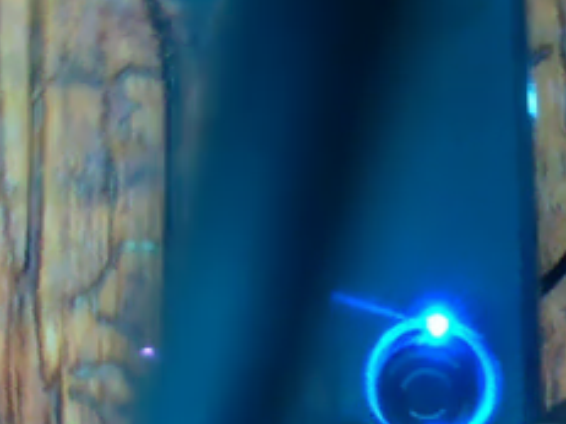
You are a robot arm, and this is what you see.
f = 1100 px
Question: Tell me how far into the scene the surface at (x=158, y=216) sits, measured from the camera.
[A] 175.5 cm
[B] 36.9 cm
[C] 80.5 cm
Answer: [B]

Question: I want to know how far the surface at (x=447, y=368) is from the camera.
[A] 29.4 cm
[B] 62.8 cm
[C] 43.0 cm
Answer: [A]

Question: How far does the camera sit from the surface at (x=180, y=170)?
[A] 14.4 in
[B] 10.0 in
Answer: [A]

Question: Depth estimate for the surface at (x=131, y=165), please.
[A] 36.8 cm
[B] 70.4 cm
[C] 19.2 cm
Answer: [A]

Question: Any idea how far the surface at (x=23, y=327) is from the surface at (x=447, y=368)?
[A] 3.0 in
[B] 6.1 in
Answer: [B]

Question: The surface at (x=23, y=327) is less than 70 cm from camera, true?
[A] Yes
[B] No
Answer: [A]

